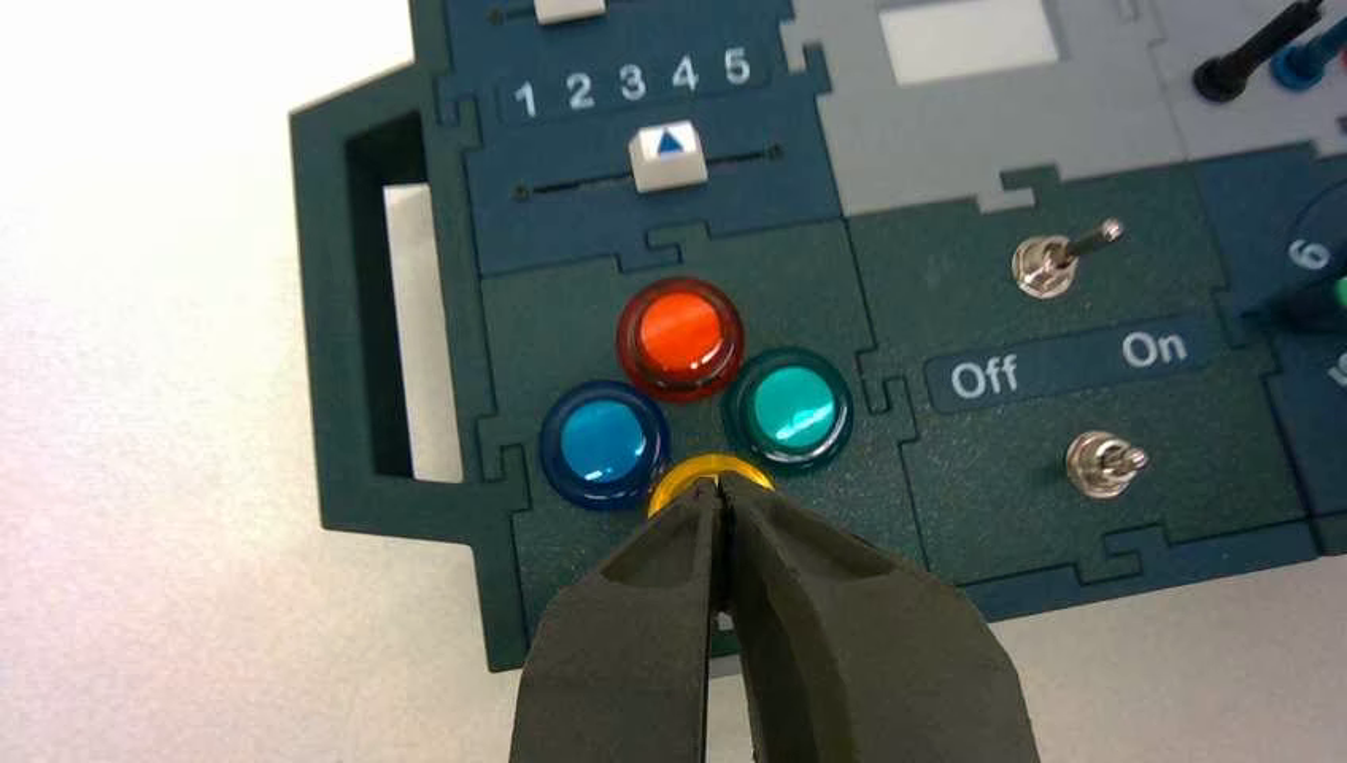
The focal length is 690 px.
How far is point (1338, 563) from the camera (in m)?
0.25
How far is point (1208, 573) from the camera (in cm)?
17.0
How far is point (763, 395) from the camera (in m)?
0.17
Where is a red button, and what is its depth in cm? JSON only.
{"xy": [680, 334], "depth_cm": 17.1}
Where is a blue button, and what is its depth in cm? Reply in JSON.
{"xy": [601, 441], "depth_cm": 16.6}
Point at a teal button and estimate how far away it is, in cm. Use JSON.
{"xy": [788, 407], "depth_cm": 16.7}
